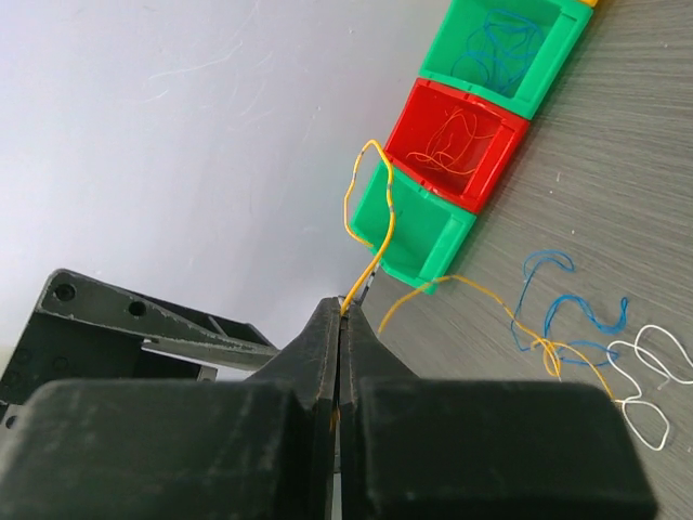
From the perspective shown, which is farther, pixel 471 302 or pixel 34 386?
pixel 471 302

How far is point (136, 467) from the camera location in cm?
3.0

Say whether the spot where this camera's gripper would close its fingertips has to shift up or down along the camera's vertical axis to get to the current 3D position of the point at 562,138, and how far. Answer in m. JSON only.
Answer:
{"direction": "up", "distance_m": 0.152}

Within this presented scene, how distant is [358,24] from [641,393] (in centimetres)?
57.3

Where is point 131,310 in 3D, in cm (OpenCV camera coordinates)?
(-10.1, 2.4, 19.6)

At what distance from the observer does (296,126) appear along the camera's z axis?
64.3 cm

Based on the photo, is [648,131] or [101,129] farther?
[101,129]

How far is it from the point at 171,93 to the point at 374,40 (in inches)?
11.91

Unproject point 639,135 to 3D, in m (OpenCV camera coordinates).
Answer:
(0.274, -0.116, 0.395)

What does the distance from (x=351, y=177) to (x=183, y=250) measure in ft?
0.973

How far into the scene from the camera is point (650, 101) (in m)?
0.392

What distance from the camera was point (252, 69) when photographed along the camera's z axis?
585mm

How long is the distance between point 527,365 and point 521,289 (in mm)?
83

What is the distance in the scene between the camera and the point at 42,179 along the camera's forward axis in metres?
0.551

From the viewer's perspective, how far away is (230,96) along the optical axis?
589 mm

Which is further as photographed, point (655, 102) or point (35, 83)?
point (35, 83)

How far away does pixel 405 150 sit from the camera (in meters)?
0.626

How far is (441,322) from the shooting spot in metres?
0.571

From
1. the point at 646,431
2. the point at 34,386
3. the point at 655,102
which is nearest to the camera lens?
the point at 34,386

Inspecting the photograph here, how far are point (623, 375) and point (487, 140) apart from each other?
325 millimetres

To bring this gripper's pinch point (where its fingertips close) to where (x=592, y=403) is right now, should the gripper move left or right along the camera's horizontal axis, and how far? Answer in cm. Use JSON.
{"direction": "right", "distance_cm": 2.2}

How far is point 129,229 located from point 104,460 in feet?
2.173

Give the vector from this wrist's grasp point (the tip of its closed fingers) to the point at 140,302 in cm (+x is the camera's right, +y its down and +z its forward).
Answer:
(-9.4, 0.2, 4.8)

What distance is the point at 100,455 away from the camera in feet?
0.101

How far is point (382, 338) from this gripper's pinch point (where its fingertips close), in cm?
54.0

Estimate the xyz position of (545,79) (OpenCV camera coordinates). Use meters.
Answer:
(0.214, -0.195, 0.456)

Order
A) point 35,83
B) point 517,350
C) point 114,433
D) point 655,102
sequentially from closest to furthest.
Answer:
point 114,433 < point 655,102 < point 517,350 < point 35,83
